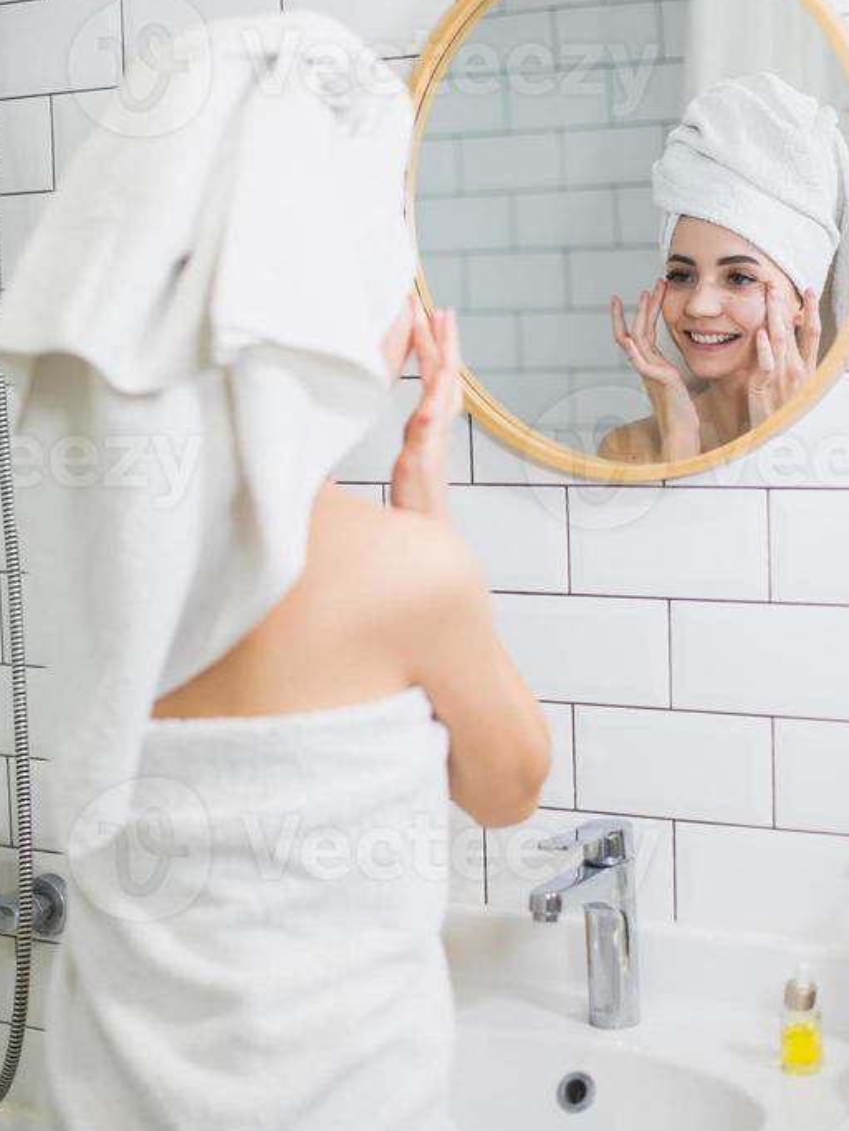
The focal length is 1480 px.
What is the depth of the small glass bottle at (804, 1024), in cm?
130.2
